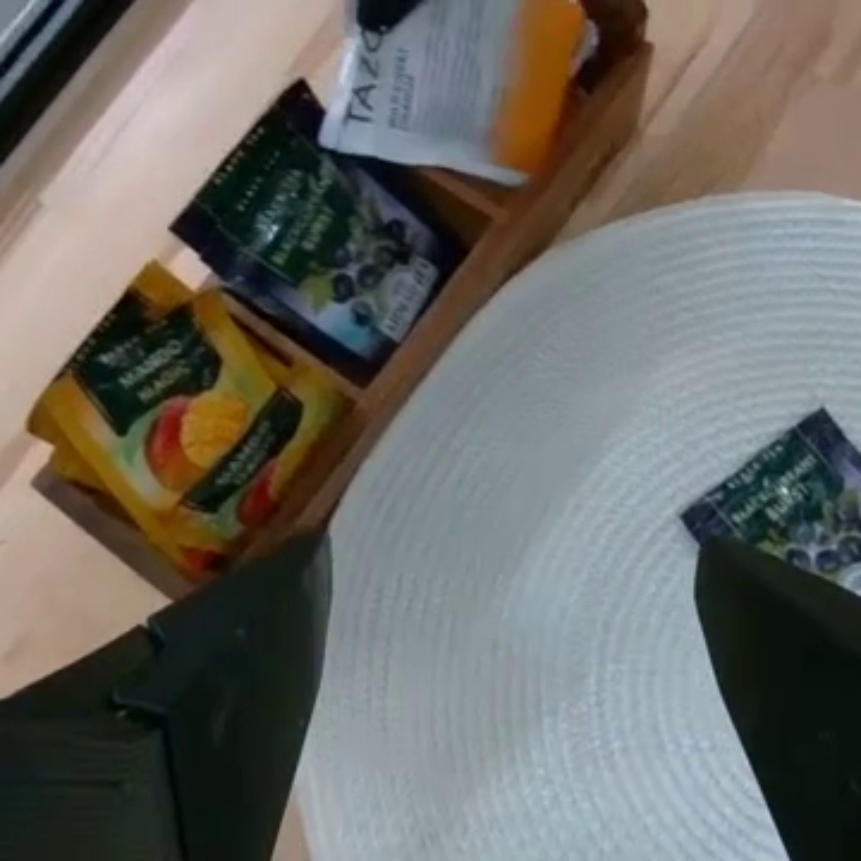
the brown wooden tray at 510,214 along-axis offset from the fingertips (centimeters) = 19.0
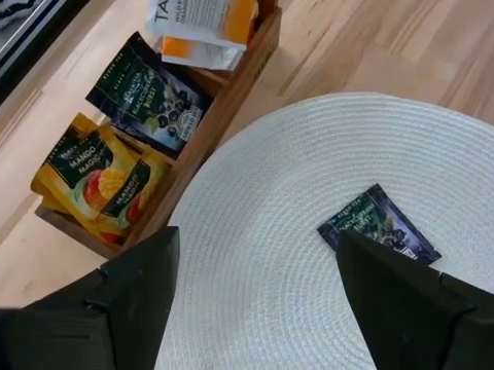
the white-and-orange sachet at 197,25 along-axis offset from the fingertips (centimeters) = 19.3
